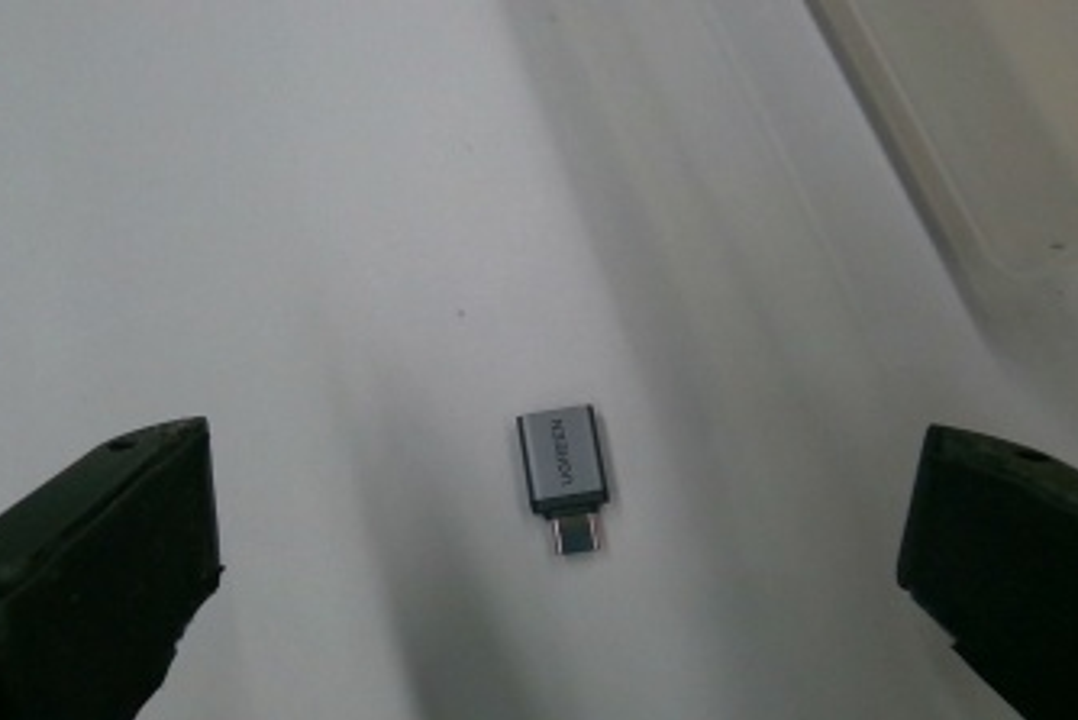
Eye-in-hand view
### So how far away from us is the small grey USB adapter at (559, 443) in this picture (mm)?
130 mm.

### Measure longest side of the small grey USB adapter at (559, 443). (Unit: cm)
2.6 cm.

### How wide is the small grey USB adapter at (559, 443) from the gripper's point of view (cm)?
1.3 cm.

